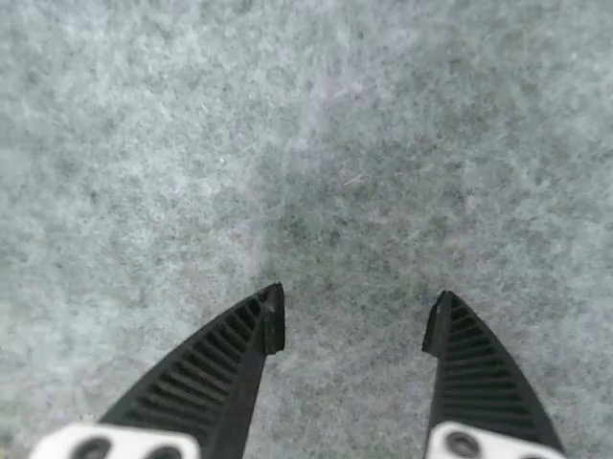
Q1. I'm trying to tell which is farther from the camera, the point at x=226, y=38 or the point at x=486, y=357.
A) the point at x=226, y=38
B) the point at x=486, y=357
A1. A

Q2. From this vantage point, how far off is the point at x=184, y=258?
A) 8 cm
B) 13 cm
C) 20 cm
D) 5 cm
A2. B

Q3. How much distance separates the camera from the point at x=378, y=221?
A) 20 cm
B) 12 cm
C) 8 cm
D) 5 cm
A3. B

Q4. the point at x=500, y=410 vs the point at x=46, y=18, which is further away
A) the point at x=500, y=410
B) the point at x=46, y=18
A4. B

